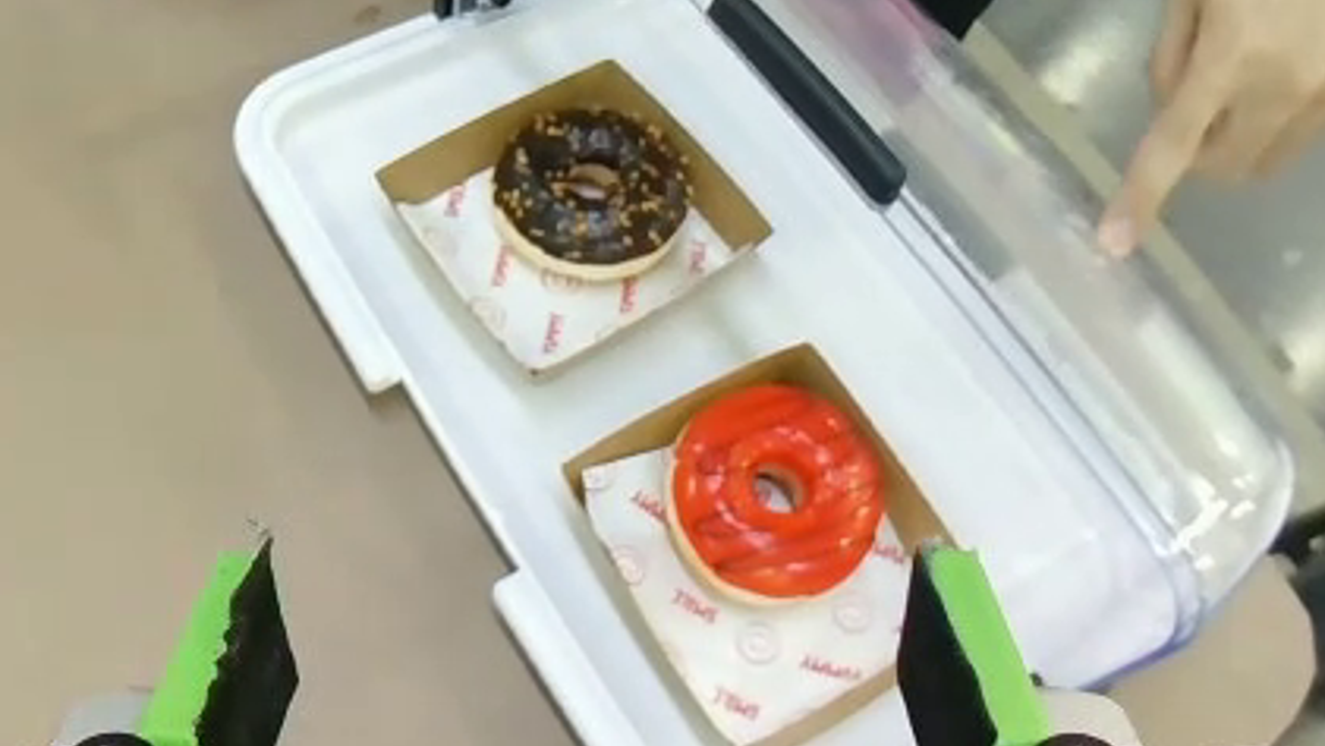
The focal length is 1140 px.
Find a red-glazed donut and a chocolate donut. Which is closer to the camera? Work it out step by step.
Red-glazed donut: at (769, 432), depth ≈ 46.3 cm
Chocolate donut: at (586, 180), depth ≈ 53.8 cm
Comparison: 46.3 < 53.8
Answer: red-glazed donut
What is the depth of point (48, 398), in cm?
48.1
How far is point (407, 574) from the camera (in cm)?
45.8
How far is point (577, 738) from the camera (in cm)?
43.0
